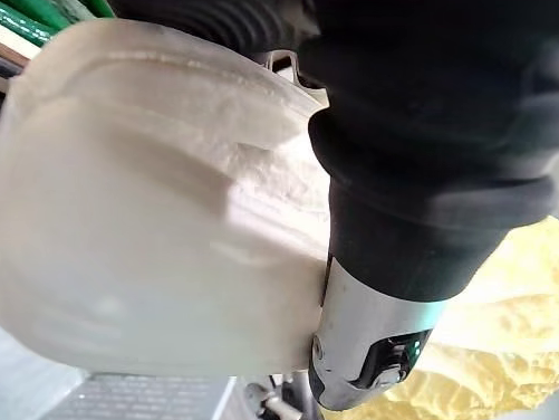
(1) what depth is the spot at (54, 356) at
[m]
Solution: 0.097m
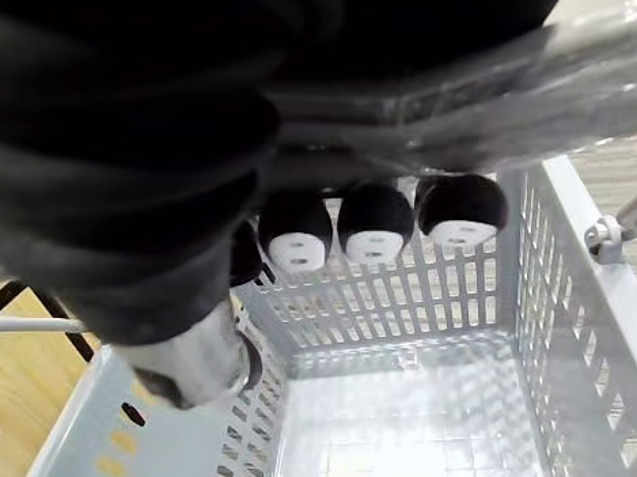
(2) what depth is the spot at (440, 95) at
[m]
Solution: 0.076m
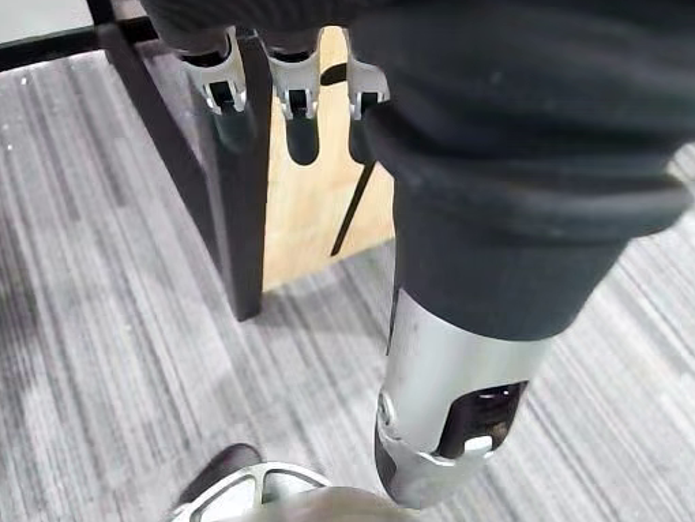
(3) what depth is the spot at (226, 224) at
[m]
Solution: 0.397m
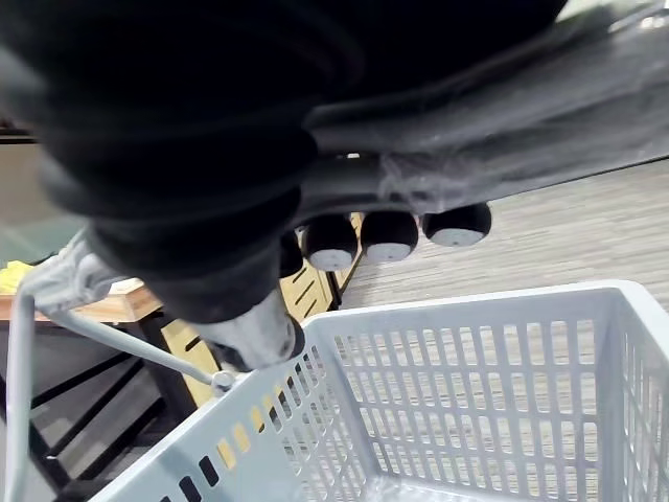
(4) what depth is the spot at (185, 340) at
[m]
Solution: 0.993m
